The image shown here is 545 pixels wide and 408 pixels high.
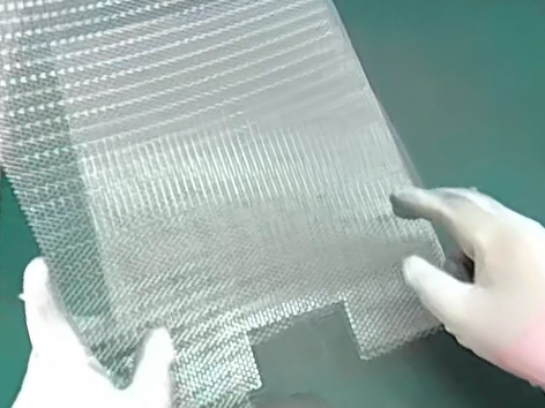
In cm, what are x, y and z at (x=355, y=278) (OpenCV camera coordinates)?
(6.1, 5.5, 47.8)

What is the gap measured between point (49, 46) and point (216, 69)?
11.0cm

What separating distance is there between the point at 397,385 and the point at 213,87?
253mm

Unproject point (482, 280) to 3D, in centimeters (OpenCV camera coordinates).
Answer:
(12.4, 4.5, 37.8)

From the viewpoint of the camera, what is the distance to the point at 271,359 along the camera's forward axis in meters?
0.468

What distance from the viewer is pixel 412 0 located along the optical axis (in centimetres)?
58.8

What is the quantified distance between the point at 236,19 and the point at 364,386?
0.921 ft

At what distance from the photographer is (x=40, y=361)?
14.05 inches

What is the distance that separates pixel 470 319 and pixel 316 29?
234 millimetres

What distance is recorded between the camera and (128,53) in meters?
0.453

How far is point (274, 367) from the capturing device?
1.529 ft

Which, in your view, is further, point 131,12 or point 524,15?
point 524,15

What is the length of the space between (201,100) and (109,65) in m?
0.065

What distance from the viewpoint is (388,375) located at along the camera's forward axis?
0.471m

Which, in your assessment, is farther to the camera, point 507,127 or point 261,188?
point 507,127

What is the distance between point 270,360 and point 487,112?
0.284 metres

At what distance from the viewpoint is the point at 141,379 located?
0.367 m

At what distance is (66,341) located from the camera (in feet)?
1.164

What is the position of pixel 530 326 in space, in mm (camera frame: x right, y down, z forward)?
(149, 71, 367)

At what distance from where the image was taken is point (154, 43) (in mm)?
460
